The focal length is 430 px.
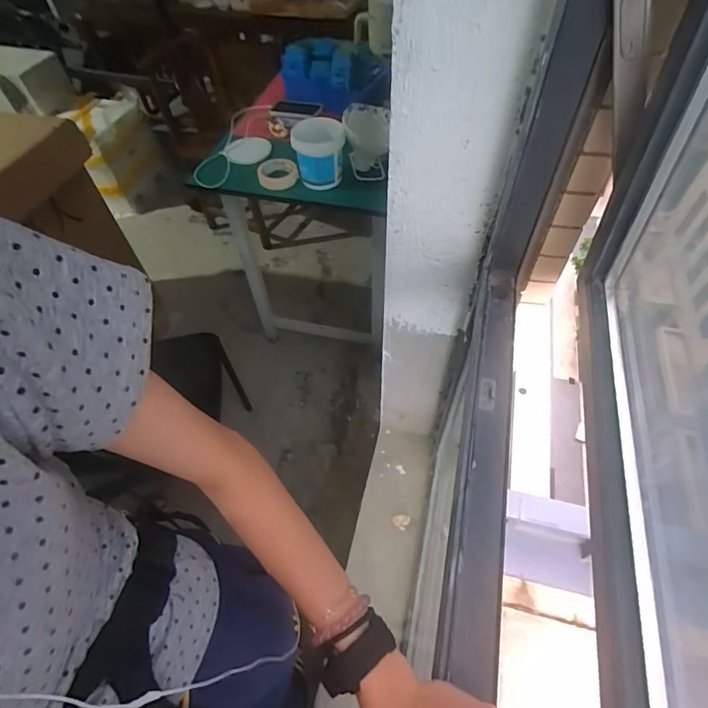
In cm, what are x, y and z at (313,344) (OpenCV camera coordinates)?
(-16.2, -3.7, 173.7)

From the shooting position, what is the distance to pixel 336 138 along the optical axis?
1033mm

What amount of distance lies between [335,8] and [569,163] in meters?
2.024

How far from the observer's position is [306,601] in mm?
339

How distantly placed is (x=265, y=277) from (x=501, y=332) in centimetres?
170.1

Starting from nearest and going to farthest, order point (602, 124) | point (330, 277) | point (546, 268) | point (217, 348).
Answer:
point (602, 124) < point (546, 268) < point (217, 348) < point (330, 277)

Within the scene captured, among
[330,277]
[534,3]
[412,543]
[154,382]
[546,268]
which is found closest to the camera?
[154,382]

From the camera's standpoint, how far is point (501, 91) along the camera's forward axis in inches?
18.19

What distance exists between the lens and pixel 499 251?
1.978 feet

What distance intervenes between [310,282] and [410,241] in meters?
1.470

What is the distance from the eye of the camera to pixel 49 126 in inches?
49.32

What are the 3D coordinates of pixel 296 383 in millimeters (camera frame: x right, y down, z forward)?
(-224, 116, 1693)

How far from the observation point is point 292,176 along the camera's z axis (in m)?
1.166

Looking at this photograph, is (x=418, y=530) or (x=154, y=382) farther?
(x=418, y=530)

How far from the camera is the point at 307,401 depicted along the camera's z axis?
1651mm

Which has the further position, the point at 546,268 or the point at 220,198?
the point at 220,198

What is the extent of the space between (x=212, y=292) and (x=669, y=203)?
1.748 meters

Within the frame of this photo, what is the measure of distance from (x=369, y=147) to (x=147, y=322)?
39.28 inches

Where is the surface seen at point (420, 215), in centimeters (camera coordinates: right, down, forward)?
(9.4, -19.6, 61.4)

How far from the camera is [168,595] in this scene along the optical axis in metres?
0.369

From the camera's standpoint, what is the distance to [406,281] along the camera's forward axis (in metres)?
0.721

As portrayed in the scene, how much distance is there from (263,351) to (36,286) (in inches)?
63.13

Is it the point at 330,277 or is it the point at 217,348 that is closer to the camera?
the point at 217,348
